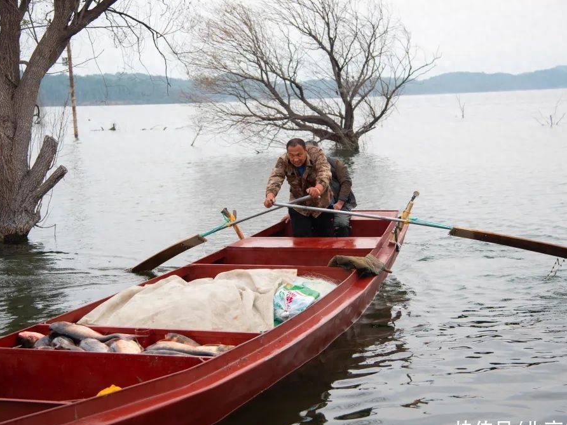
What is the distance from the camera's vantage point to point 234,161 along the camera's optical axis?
28.7m

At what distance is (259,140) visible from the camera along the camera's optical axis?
30331mm

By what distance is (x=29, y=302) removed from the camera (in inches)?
341

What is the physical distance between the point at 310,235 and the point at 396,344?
2.88 metres

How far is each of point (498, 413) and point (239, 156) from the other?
26.4 meters

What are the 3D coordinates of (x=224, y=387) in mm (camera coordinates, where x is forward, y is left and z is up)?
(4426, 394, -1162)

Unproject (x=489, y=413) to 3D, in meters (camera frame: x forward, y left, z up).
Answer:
(5.22, -1.59, -1.55)

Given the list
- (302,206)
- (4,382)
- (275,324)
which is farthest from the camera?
(302,206)

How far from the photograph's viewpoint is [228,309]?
18.8 ft

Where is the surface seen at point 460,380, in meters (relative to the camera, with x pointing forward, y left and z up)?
(5.85, -1.53, -1.46)

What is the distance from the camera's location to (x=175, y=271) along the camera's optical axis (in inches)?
273

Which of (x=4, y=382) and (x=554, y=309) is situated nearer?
(x=4, y=382)

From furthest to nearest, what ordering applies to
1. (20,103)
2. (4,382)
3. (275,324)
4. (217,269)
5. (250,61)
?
(250,61) → (20,103) → (217,269) → (275,324) → (4,382)

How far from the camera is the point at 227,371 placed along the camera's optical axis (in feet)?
14.9

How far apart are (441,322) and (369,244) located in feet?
4.65

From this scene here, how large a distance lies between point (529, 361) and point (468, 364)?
57cm

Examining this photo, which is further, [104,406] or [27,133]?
[27,133]

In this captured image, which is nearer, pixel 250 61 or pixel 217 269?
pixel 217 269

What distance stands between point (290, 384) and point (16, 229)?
27.4ft

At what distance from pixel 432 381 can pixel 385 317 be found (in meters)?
1.89

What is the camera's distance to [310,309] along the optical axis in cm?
578

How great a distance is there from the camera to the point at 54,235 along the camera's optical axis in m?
13.7

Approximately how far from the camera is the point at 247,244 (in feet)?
28.3
